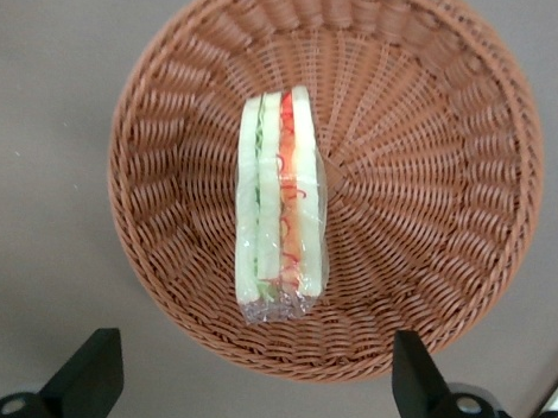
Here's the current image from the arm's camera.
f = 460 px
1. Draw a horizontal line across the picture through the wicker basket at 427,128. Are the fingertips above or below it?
below
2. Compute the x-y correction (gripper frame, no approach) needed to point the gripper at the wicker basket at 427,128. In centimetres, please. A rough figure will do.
right by 11 centimetres / up by 7 centimetres
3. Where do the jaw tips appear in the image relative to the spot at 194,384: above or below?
above
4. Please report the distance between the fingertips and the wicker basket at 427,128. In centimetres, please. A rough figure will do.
around 23 centimetres
